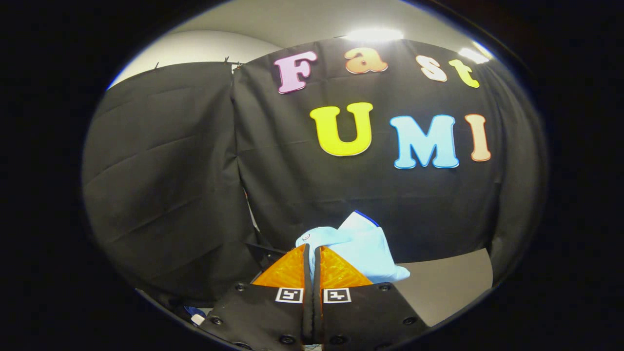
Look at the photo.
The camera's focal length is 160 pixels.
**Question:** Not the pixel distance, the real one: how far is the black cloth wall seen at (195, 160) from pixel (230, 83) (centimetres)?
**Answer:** ~61.9 cm.

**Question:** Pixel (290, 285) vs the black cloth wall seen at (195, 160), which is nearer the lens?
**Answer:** Pixel (290, 285).

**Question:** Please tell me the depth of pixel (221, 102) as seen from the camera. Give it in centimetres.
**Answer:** ~72.8 cm.

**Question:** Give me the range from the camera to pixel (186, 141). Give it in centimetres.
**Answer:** ~60.3 cm.

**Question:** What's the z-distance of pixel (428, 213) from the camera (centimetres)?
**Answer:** ~72.9 cm.

